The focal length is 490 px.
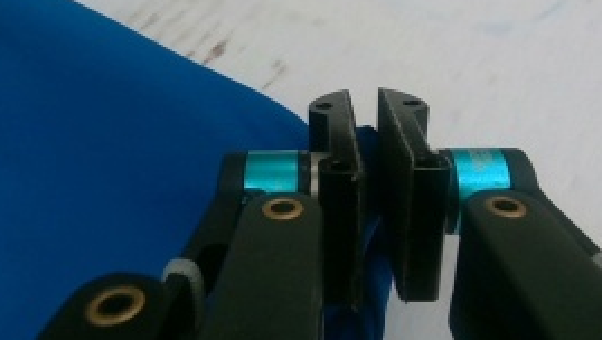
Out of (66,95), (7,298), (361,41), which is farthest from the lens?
(361,41)

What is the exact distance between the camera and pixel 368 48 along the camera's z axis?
199 mm

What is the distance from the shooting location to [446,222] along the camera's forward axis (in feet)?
0.291

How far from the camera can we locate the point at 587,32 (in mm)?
184

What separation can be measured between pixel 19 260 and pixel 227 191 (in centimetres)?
10.5

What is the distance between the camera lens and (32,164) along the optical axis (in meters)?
0.170

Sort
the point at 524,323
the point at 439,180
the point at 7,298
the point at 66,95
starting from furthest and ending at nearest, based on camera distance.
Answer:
the point at 66,95
the point at 7,298
the point at 439,180
the point at 524,323

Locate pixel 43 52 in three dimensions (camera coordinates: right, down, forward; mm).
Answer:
(-94, -43, 177)

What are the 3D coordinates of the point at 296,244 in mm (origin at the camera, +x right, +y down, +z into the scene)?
(-1, 10, 66)

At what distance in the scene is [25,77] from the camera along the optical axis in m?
0.178

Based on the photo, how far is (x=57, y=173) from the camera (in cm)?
16.6

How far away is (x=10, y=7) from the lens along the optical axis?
0.190 m

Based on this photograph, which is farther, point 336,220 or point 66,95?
point 66,95

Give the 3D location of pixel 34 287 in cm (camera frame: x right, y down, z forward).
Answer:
(-8.0, 3.5, 15.1)

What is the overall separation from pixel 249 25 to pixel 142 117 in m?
0.083

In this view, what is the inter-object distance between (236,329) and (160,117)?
11.3 cm

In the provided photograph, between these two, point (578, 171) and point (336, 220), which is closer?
point (336, 220)

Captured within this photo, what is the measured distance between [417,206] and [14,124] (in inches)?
6.05

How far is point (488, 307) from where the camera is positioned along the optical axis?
6.6 cm

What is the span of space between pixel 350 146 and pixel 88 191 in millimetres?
104

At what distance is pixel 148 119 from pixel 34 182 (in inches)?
1.88

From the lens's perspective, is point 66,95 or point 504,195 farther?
point 66,95

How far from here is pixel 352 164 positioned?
8.9 centimetres
